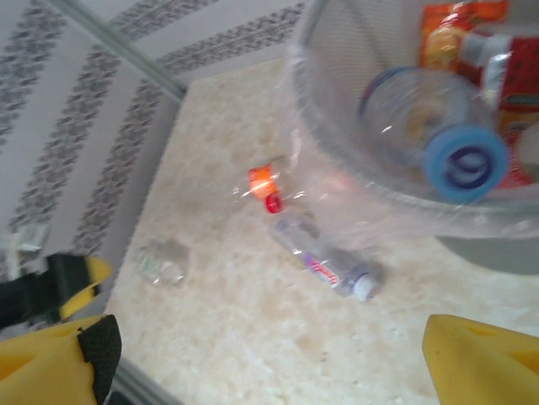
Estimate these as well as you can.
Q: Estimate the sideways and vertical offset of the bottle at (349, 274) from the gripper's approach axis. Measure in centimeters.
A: 10 cm right / 18 cm down
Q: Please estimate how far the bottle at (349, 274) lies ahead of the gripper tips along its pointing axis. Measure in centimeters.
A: 26 cm
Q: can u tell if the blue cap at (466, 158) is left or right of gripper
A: right
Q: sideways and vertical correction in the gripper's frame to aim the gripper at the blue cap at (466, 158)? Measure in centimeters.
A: 8 cm right / 3 cm up
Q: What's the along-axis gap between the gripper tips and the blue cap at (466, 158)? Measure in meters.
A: 0.06 m
